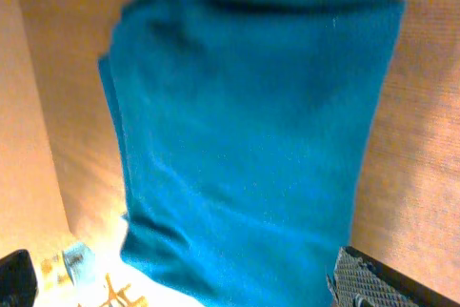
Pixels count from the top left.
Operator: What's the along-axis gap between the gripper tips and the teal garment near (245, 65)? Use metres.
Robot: 0.081
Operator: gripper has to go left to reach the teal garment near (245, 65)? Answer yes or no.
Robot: No.
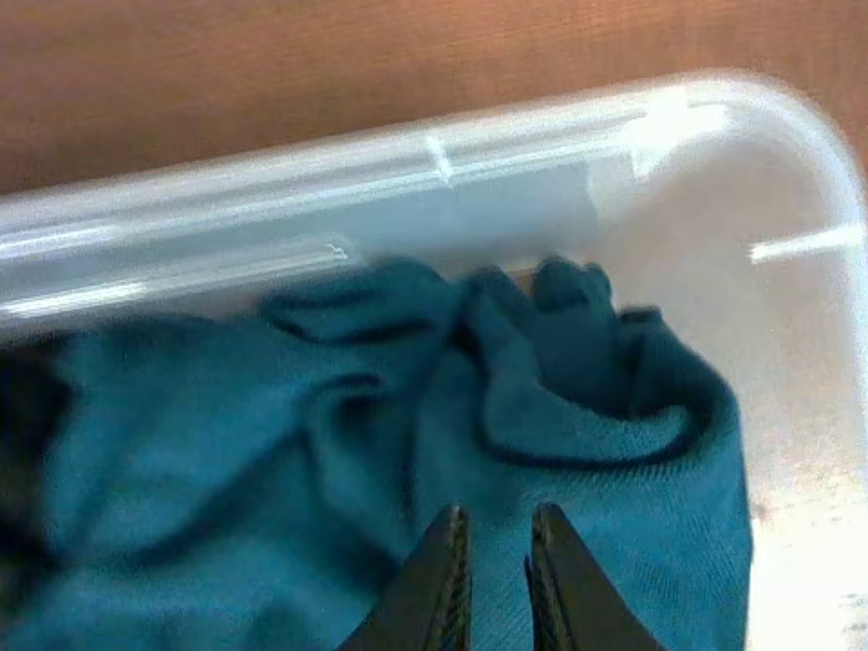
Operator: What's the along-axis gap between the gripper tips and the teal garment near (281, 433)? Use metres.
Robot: 0.082
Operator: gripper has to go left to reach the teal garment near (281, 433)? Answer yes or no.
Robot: Yes.
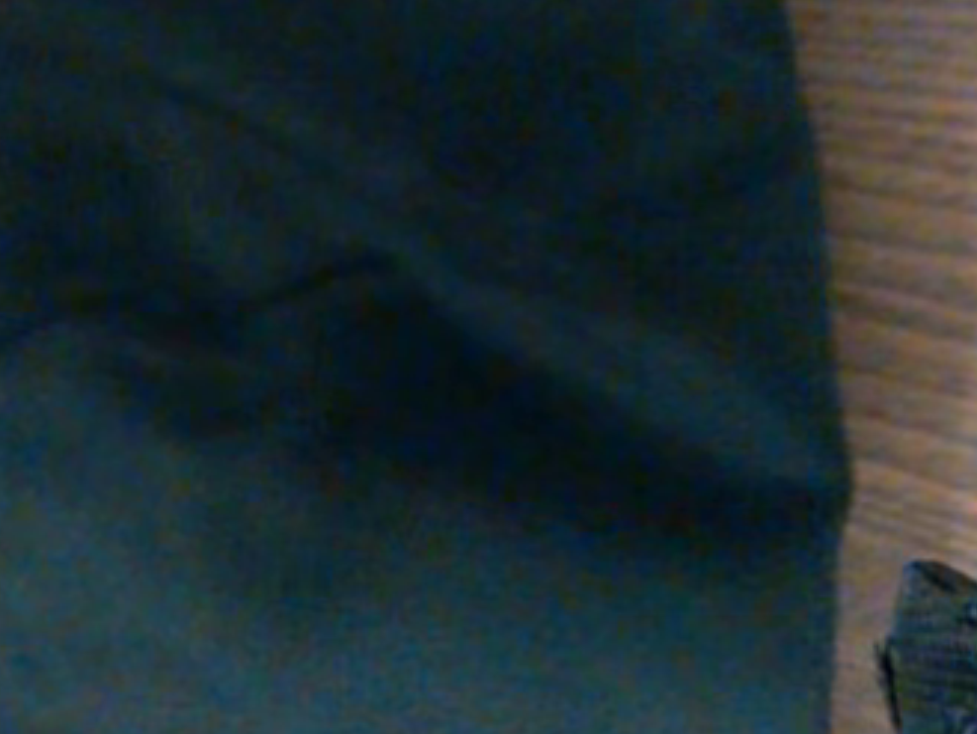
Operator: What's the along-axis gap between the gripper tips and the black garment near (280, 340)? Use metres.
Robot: 0.046
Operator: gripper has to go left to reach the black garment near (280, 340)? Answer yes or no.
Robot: Yes.
